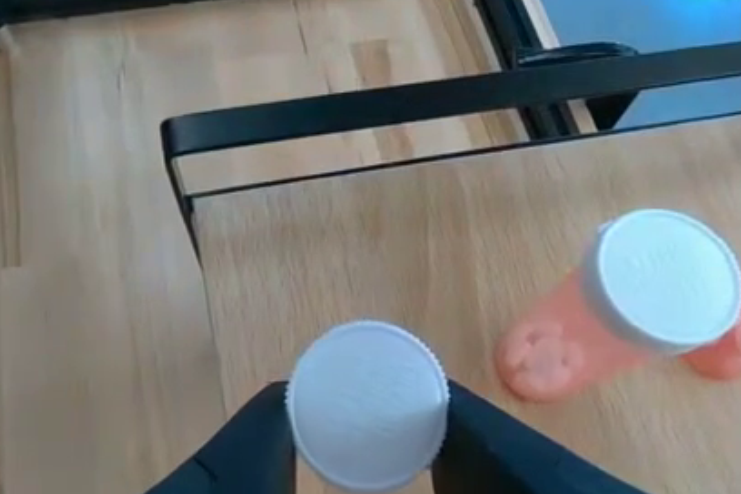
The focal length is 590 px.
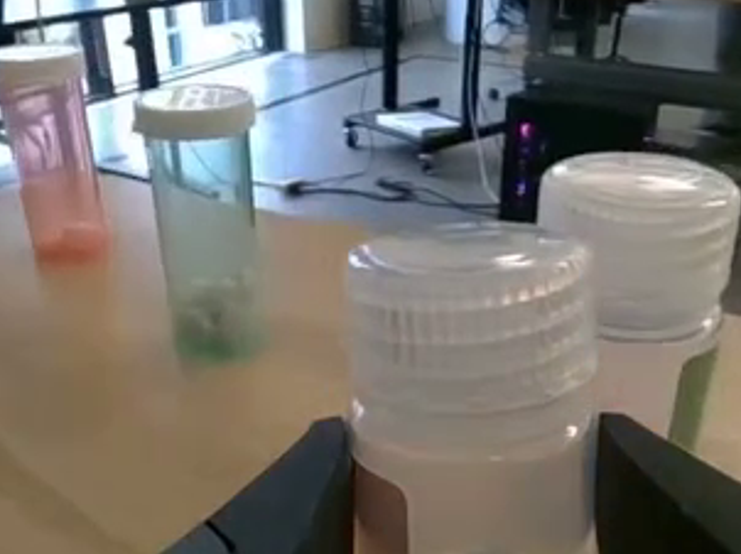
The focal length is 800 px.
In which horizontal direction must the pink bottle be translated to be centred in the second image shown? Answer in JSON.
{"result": "right"}
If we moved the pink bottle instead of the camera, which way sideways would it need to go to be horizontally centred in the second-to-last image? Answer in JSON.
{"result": "left"}
